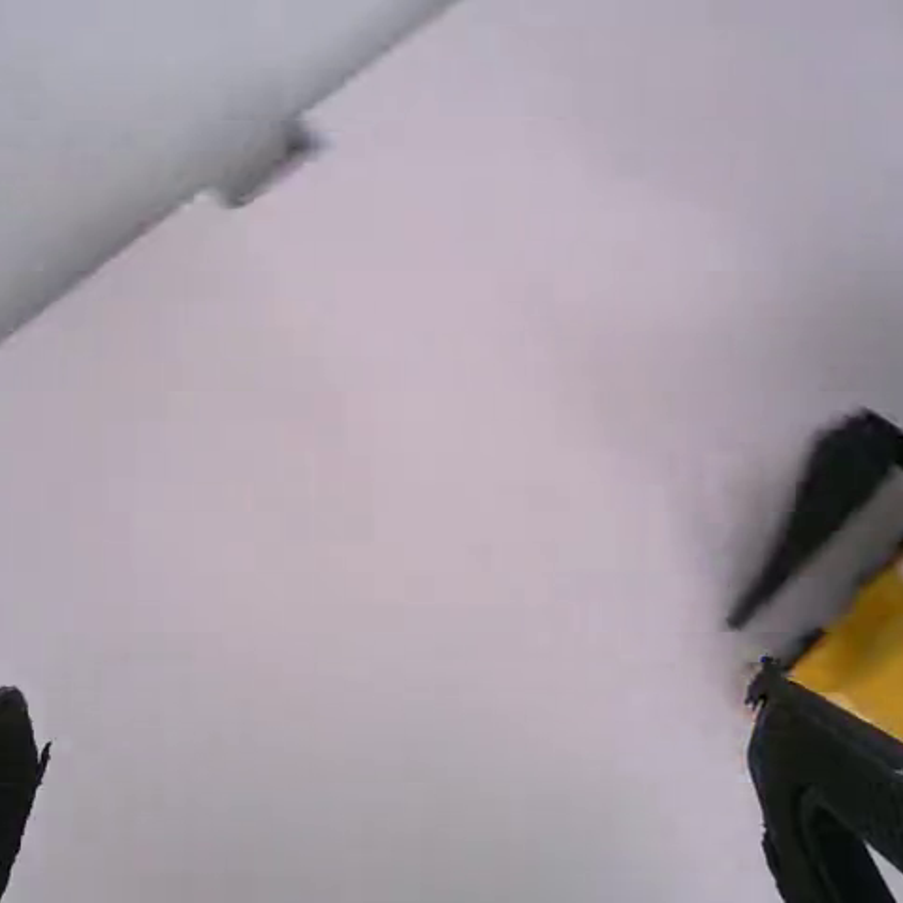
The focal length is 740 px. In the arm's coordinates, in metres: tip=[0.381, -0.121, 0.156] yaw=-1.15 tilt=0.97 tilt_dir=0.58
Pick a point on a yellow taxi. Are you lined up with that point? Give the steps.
Yellow taxi: pixel (900, 663)
Spot straight below the gripper: (516, 803)
Error right in the image ≈ 0.120 m
Error up in the image ≈ 0.034 m
Image right, in the arm's axes = (cos(yaw), sin(yaw)) = (cos(-1.15), sin(-1.15)) = (0.408, -0.913)
Image up, in the arm's axes = (-sin(yaw), cos(yaw)) = (0.913, 0.408)
Move = error right × image right + error up × image up = 0.120 × (0.408, -0.913) + 0.034 × (0.913, 0.408) = (0.080, -0.096) m
Goal = tip + move = (0.381, -0.121) + (0.080, -0.096) = (0.461, -0.217) m
Distance to move = √(0.080² + (-0.096)²) = 0.125 m
Lined up (within 0.02 m)? 0.125 ≥ 0.02, so no
